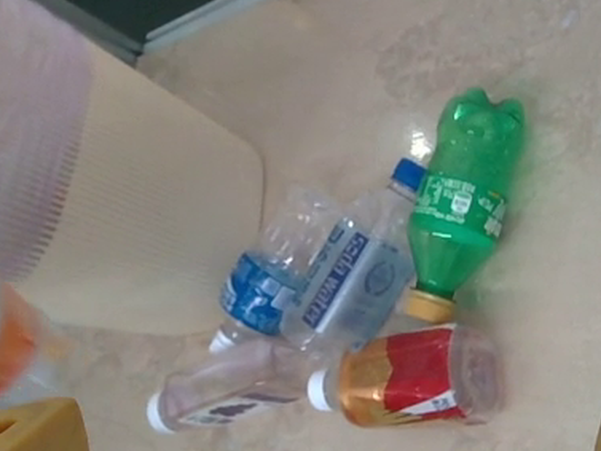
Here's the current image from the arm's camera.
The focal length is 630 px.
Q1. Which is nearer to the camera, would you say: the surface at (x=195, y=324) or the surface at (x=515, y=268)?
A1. the surface at (x=515, y=268)

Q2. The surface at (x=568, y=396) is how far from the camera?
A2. 0.373 m

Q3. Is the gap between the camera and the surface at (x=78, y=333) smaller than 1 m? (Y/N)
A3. Y

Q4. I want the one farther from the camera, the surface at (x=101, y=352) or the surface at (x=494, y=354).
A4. the surface at (x=101, y=352)

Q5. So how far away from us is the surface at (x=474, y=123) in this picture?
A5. 0.415 m

